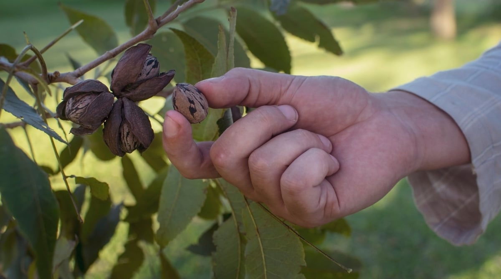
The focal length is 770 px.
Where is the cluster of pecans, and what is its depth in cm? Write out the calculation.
Pixel: (122, 111)
Edges: (79, 135), (158, 63)
Size in the image = √((158 − 79)² + (135 − 63)²) = 107 px
Real size ≈ 6.6 cm
Distance = focal length × real size ÷ size in the image = 770 × 6.6 ÷ 107 = 47.5 cm
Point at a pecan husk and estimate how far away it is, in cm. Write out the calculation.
Pixel: (85, 106)
Edges: (69, 130), (105, 85)
Size in the image = √((105 − 69)² + (130 − 85)²) = 58 px
Real size ≈ 3.5 cm
Distance = focal length × real size ÷ size in the image = 770 × 3.5 ÷ 58 = 46.5 cm
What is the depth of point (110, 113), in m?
0.481
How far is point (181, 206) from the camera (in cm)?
61.4
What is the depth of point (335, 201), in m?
0.552
